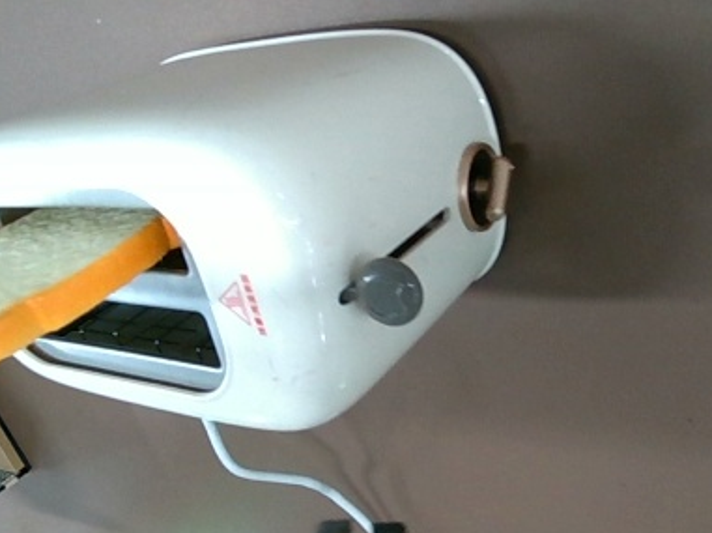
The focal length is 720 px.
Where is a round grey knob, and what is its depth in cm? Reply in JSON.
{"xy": [387, 283], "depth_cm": 23.6}
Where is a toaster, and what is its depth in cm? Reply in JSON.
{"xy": [324, 171], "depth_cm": 24.3}
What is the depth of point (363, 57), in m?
0.299
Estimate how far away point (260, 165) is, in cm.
23.4
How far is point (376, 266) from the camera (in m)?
0.241
